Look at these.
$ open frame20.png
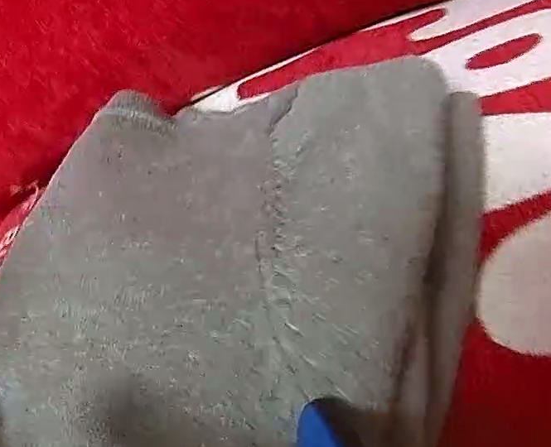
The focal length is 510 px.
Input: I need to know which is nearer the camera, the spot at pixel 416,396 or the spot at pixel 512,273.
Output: The spot at pixel 416,396 is nearer.
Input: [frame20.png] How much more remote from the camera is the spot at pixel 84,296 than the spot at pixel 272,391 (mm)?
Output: I'd say 51mm.
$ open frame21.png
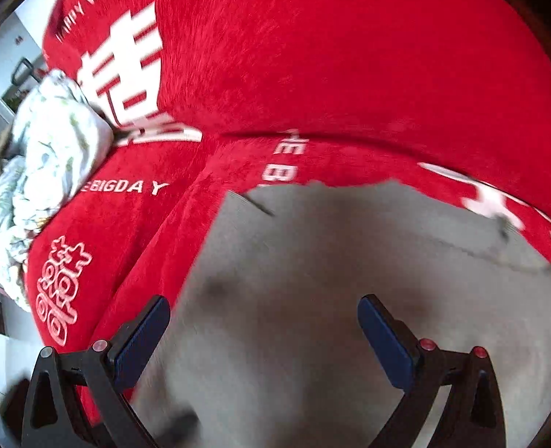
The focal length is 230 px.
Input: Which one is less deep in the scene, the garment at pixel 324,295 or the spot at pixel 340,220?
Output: Closer: the garment at pixel 324,295
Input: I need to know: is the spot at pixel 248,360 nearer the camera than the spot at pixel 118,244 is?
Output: yes
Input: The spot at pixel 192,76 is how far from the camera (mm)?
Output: I'd estimate 215mm.
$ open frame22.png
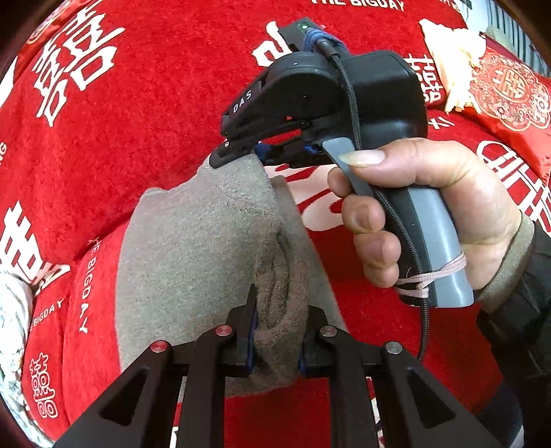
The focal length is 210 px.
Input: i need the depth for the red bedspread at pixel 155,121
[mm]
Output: 267mm.
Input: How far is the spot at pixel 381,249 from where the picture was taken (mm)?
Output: 88mm from the camera.
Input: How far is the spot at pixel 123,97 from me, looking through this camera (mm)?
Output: 225mm or so.
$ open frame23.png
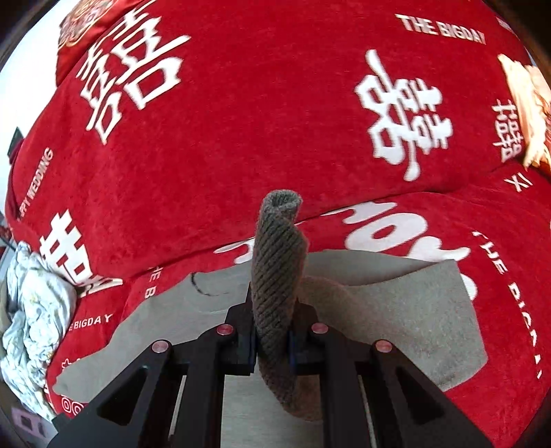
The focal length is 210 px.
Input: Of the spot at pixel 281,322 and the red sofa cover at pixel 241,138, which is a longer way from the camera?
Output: The red sofa cover at pixel 241,138 is farther.
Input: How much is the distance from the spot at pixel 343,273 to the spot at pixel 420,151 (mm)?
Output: Best guess: 234mm.
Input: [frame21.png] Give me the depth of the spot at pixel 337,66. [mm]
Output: 150mm.
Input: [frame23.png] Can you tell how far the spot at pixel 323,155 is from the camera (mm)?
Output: The camera is 269mm from the spot at pixel 323,155.
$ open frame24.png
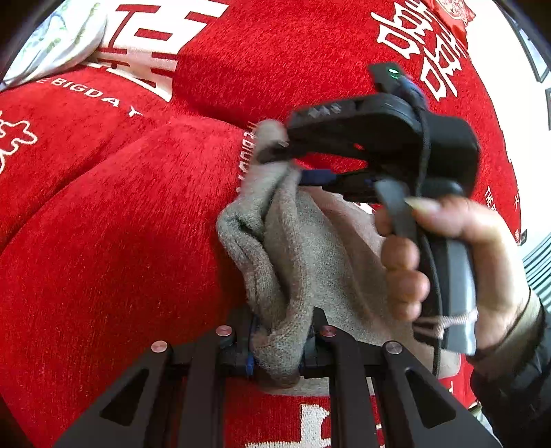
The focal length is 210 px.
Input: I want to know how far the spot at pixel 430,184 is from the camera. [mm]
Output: Its depth is about 99mm.
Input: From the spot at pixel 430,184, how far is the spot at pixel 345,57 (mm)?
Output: Close to 299mm.
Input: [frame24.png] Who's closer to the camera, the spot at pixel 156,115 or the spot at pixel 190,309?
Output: It looks like the spot at pixel 190,309 is nearer.
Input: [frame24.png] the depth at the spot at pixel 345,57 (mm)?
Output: Somewhere near 244mm.
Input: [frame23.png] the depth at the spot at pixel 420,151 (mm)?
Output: Close to 258mm.
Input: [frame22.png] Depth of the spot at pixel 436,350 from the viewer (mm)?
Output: The depth is 137mm.
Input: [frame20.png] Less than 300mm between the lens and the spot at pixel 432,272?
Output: yes
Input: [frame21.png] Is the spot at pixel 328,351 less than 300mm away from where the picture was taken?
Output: yes
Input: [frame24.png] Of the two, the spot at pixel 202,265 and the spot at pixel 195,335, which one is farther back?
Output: Looks like the spot at pixel 202,265.
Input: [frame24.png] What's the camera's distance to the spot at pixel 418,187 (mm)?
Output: 102mm, roughly.
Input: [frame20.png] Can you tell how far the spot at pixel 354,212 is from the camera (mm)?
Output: 166mm.
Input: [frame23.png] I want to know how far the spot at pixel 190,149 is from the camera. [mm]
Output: Its depth is about 269mm.
